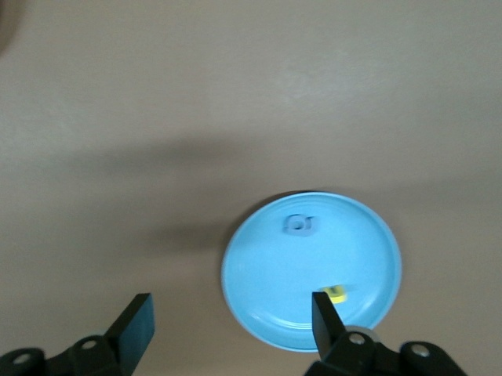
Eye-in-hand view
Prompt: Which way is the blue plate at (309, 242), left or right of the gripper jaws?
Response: I'm going with right.

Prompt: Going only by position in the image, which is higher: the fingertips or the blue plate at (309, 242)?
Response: In the image, the blue plate at (309, 242) appears higher than the fingertips.

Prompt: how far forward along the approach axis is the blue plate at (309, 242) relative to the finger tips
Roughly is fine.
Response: 19 cm ahead.

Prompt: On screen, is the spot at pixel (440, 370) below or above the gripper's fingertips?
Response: The spot at pixel (440, 370) appears below the gripper's fingertips in the photo.

